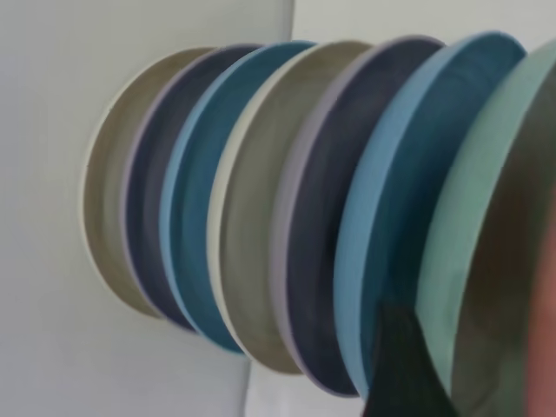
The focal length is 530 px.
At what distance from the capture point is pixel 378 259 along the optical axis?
0.212m

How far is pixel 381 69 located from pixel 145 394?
0.355 metres

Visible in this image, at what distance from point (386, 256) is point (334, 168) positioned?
5.2cm

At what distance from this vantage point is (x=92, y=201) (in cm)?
33.2

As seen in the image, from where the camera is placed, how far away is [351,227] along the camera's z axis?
8.34 inches

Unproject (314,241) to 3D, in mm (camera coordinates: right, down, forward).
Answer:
(14, 12, 241)

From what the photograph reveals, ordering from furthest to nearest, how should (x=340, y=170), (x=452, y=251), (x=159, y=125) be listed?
(x=159, y=125) > (x=340, y=170) > (x=452, y=251)

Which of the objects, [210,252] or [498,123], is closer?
[498,123]

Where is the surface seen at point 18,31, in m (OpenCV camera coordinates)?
(-0.180, -0.125, 0.365)

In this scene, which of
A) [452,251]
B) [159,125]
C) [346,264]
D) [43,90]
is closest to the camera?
[452,251]

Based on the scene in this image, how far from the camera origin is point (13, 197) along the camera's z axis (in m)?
0.375

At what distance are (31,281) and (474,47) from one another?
1.086 feet

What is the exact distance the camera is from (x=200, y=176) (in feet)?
0.943

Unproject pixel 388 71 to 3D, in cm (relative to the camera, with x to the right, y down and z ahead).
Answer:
(5.1, -7.0, 26.2)

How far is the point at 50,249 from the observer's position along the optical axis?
0.396 metres

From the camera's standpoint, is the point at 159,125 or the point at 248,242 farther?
the point at 159,125

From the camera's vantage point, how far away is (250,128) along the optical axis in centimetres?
26.3

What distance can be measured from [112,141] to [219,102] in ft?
0.289

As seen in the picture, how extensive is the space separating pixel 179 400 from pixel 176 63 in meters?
0.309

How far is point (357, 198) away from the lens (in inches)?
8.37

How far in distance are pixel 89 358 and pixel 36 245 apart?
104 mm

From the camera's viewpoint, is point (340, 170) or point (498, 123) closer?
point (498, 123)

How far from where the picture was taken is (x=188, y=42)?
0.447m
